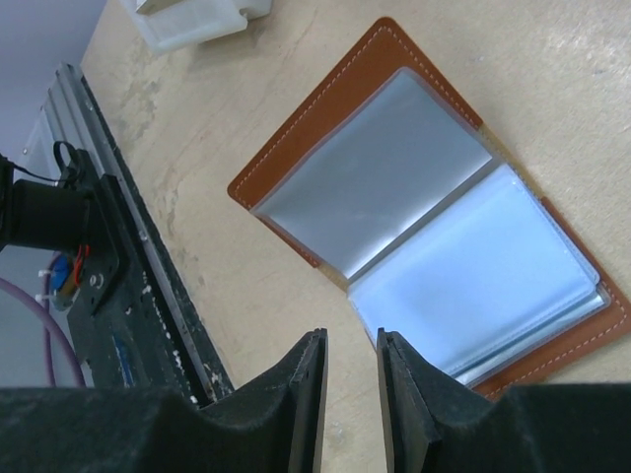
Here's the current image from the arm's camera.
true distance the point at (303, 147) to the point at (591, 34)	128 millimeters
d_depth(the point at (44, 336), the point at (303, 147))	287 millimeters
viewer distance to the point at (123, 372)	365 millimeters
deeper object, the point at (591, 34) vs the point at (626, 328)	The point at (591, 34)
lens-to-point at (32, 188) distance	413 millimeters
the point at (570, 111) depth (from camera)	164 millimeters
